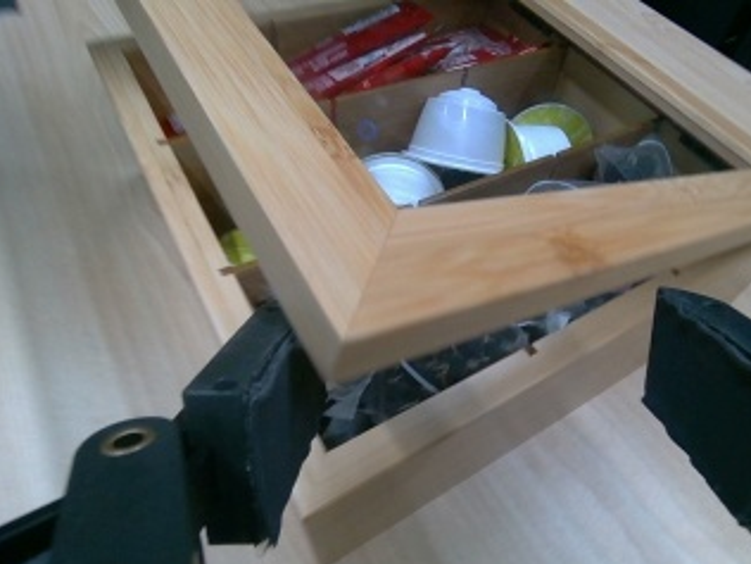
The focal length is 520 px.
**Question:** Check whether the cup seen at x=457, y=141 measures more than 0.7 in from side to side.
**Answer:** Yes

